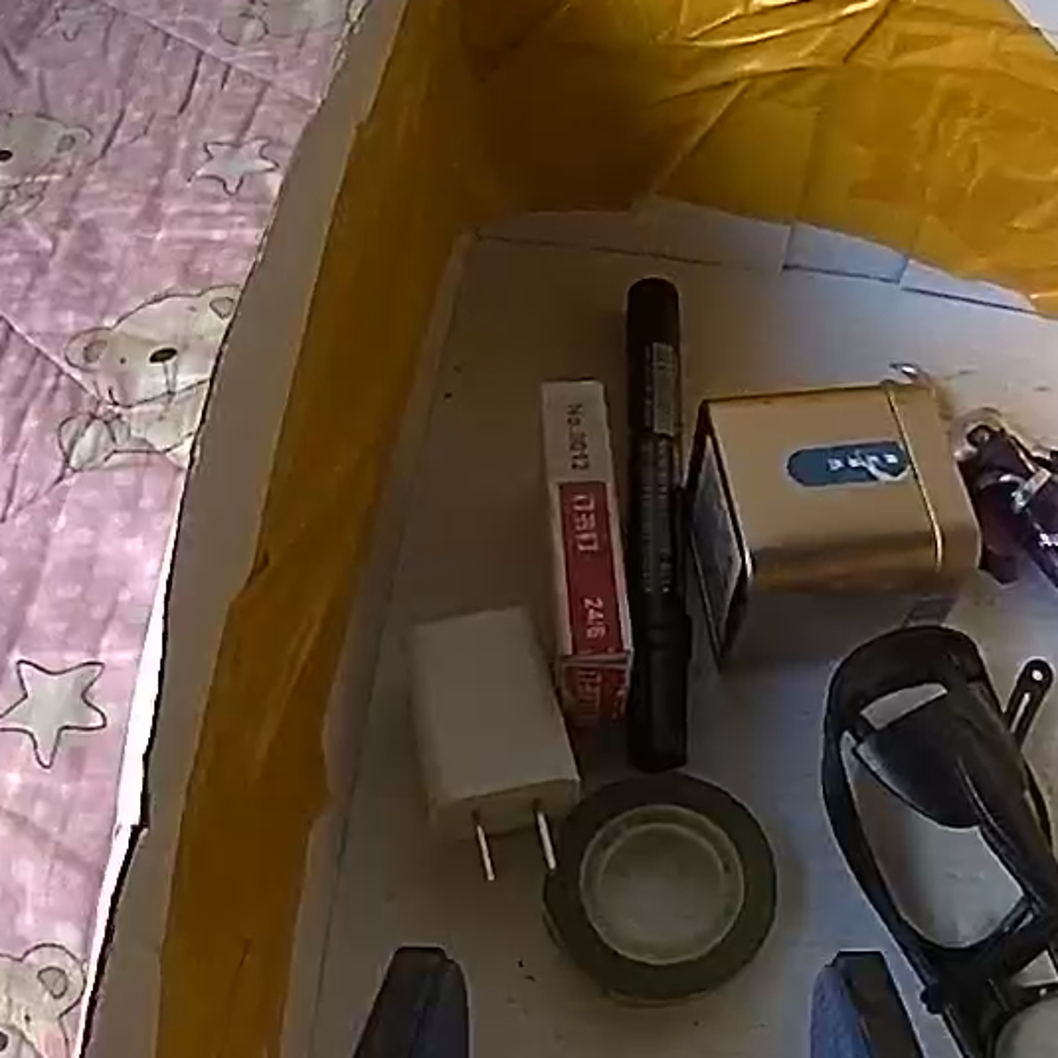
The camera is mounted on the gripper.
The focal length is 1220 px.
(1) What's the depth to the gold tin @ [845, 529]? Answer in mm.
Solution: 242
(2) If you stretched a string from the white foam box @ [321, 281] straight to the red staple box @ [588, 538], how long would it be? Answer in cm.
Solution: 7.7
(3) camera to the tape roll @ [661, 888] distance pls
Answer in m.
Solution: 0.250
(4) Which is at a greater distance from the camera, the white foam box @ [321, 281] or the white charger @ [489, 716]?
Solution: white charger
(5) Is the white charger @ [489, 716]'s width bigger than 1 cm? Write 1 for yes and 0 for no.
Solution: 1
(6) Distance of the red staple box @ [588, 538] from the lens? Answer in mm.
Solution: 248
